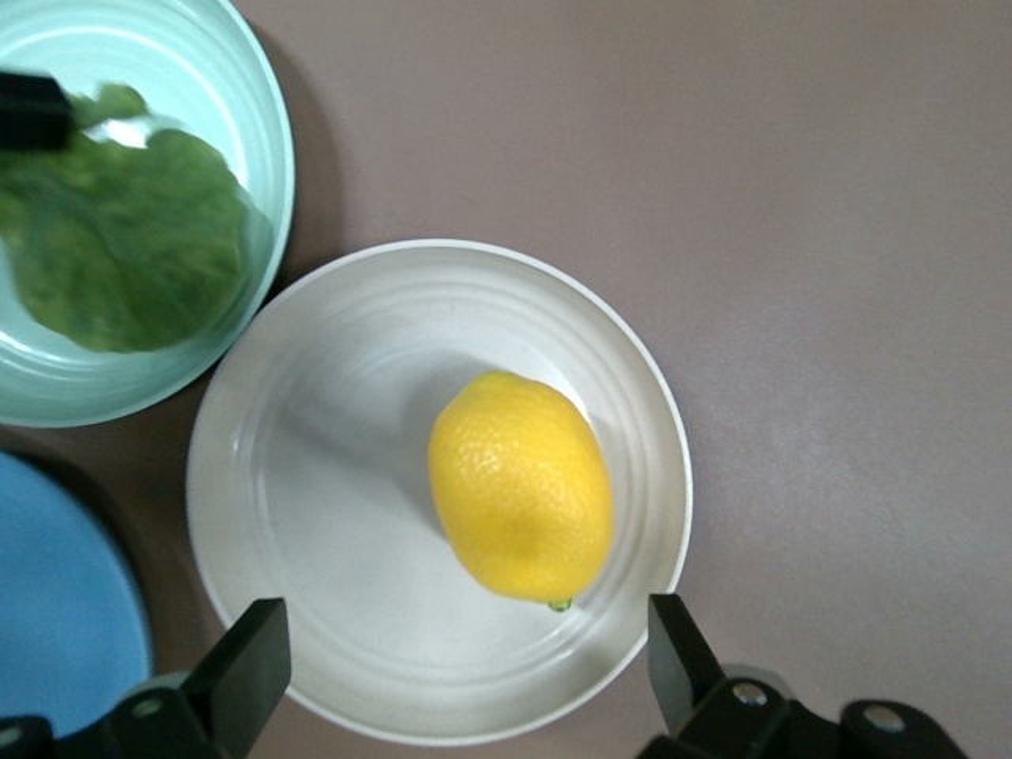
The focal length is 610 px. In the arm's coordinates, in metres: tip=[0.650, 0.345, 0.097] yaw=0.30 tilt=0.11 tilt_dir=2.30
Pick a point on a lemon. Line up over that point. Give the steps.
Lemon: pixel (521, 489)
Going straight down, the gripper lands at: (481, 560)
Error right in the image ≈ 0.014 m
Error up in the image ≈ 0.025 m
Image right, in the arm's axes = (cos(yaw), sin(yaw)) = (cos(0.30), sin(0.30)) = (0.955, 0.296)
Image up, in the arm's axes = (-sin(yaw), cos(yaw)) = (-0.296, 0.955)
Move = error right × image right + error up × image up = 0.014 × (0.955, 0.296) + 0.025 × (-0.296, 0.955) = (0.006, 0.028) m
Target = tip + move = (0.650, 0.345) + (0.006, 0.028) = (0.656, 0.373) m
Length of the move = √(0.006² + 0.028²) = 0.029 m
Lined up to begin with (within 0.02 m)? 0.029 ≥ 0.02, so no
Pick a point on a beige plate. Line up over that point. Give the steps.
Beige plate: pixel (334, 476)
Going straight down, the gripper lands at: (481, 560)
Error right in the image ≈ -0.067 m
Error up in the image ≈ 0.020 m
Image right, in the arm's axes = (cos(yaw), sin(yaw)) = (cos(0.30), sin(0.30)) = (0.955, 0.296)
Image up, in the arm's axes = (-sin(yaw), cos(yaw)) = (-0.296, 0.955)
Move = error right × image right + error up × image up = -0.067 × (0.955, 0.296) + 0.020 × (-0.296, 0.955) = (-0.070, -0.001) m
Target = tip + move = (0.650, 0.345) + (-0.070, -0.001) = (0.580, 0.344) m
Length of the move = √((-0.070)² + (-0.001)²) = 0.070 m
Lined up to begin with (within 0.02 m)? 0.070 ≥ 0.02, so no
